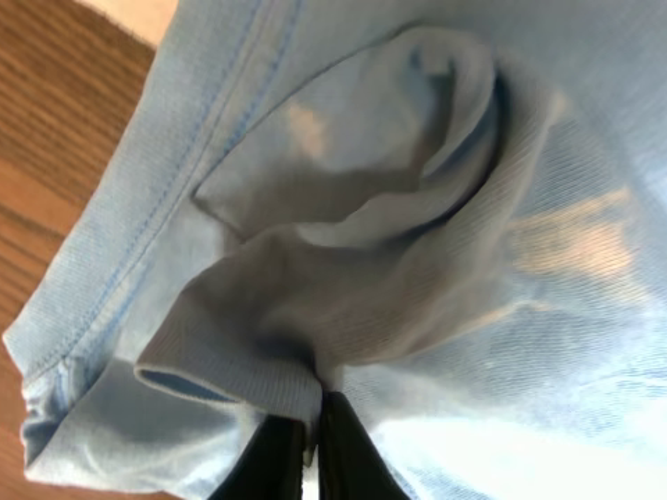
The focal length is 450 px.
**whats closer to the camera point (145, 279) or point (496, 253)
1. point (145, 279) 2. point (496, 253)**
2.

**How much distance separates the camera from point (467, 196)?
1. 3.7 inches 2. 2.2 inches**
1.

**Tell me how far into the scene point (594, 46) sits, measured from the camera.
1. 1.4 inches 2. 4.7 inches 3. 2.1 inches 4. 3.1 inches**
4.

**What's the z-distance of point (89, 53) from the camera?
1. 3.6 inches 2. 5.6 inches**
1.

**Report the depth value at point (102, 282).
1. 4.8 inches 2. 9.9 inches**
1.

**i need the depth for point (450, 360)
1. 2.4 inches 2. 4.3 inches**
2.

